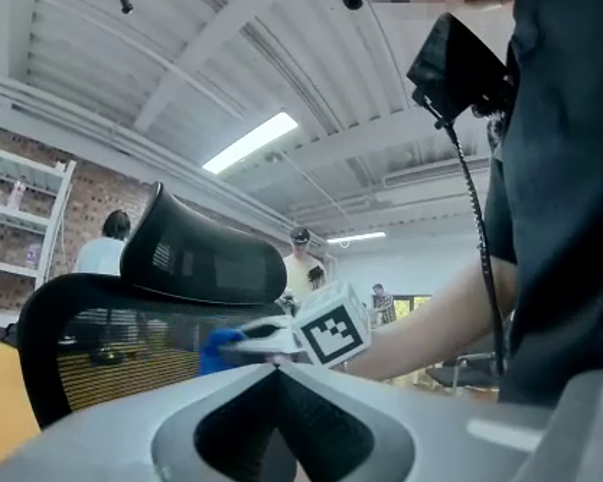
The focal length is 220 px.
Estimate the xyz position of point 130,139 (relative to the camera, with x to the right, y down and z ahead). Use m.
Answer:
(-1.858, -1.186, 1.871)

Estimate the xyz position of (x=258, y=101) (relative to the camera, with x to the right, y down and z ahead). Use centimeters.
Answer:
(-40.4, -146.9, 205.0)

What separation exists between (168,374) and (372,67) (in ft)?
7.937

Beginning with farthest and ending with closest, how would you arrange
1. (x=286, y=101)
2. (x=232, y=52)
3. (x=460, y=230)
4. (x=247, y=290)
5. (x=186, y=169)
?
(x=460, y=230), (x=186, y=169), (x=286, y=101), (x=232, y=52), (x=247, y=290)

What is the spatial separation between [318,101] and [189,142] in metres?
1.695

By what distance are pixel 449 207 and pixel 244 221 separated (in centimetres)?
379.9

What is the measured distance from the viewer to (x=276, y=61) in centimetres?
160.8

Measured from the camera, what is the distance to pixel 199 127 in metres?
2.296

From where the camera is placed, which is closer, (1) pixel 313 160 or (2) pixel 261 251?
(2) pixel 261 251

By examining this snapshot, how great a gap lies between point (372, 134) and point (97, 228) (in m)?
3.259

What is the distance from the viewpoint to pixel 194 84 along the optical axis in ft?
4.595

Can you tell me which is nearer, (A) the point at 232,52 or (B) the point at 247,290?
(B) the point at 247,290

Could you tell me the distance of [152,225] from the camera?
8.40 inches

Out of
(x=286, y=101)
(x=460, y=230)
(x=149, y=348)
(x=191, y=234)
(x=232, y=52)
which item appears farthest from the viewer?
(x=460, y=230)

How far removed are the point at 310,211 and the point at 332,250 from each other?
1.396 meters

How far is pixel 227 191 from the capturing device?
3089mm

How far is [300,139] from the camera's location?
2625 mm

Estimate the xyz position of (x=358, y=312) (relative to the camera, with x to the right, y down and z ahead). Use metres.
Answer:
(0.062, 0.076, 0.227)

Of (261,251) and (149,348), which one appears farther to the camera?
(261,251)

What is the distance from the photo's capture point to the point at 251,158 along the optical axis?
9.684ft

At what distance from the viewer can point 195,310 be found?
294mm

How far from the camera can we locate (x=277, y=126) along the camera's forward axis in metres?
1.662

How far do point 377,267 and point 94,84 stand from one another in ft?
18.087
